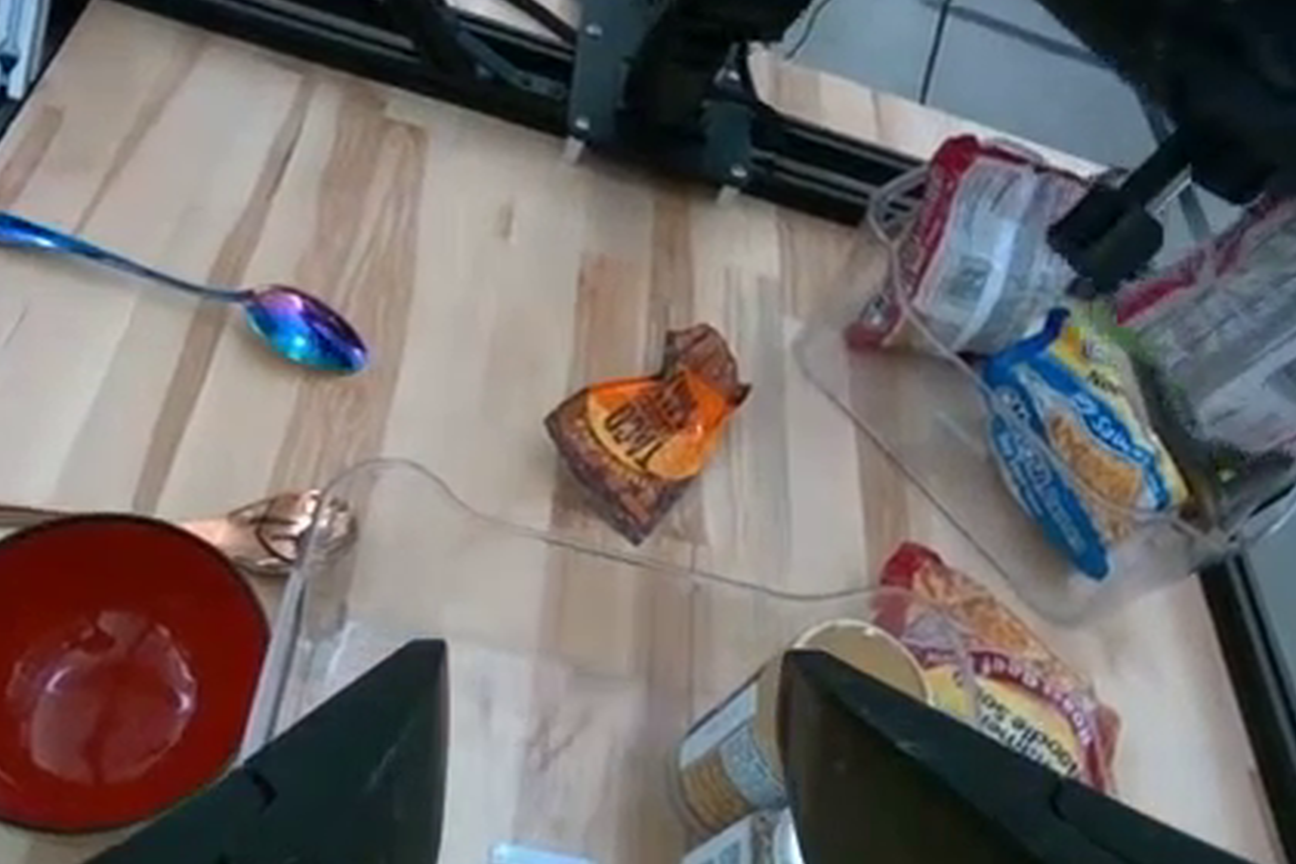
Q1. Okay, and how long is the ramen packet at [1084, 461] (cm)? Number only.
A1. 12.6

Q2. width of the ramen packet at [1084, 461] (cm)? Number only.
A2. 8.7

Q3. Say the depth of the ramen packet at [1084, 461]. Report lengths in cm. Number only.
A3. 55.7

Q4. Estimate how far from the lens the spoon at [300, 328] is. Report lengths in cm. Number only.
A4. 49.3

